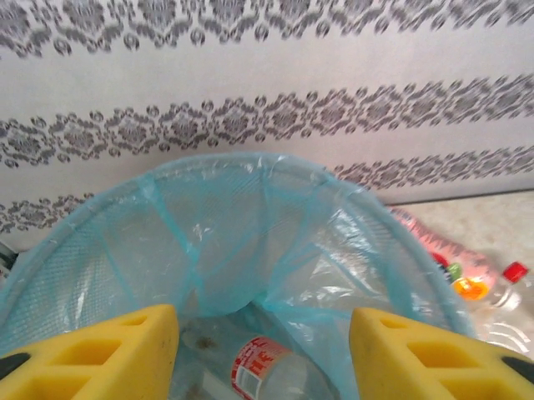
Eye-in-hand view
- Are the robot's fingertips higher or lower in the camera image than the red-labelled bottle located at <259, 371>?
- Higher
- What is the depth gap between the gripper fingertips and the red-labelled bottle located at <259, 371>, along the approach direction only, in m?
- Roughly 0.134 metres
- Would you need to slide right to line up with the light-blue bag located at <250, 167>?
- No
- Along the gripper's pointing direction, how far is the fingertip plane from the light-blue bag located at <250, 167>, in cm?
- Roughly 16.4 centimetres
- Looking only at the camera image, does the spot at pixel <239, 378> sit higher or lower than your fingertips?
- Lower
